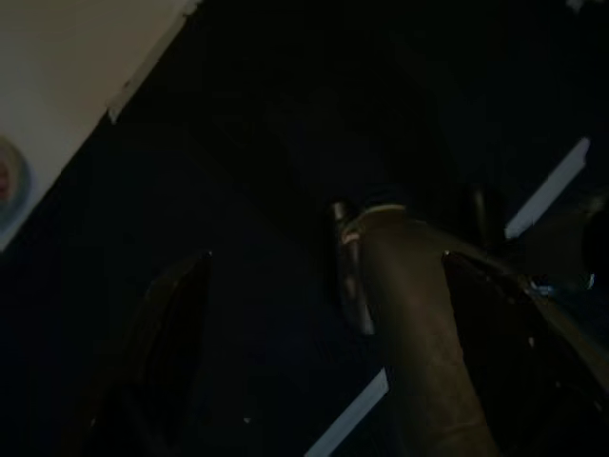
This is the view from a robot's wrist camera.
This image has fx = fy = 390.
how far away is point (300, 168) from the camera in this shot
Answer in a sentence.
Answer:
The picture puts point (300, 168) at a depth of 61.0 cm.
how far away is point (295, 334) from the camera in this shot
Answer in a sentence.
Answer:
The picture puts point (295, 334) at a depth of 64.4 cm.
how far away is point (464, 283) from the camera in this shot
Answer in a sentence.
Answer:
The picture puts point (464, 283) at a depth of 9.8 cm.
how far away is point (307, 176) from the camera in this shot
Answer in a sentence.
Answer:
The picture puts point (307, 176) at a depth of 61.3 cm.
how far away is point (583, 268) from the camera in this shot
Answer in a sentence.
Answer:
The picture puts point (583, 268) at a depth of 32.2 cm.
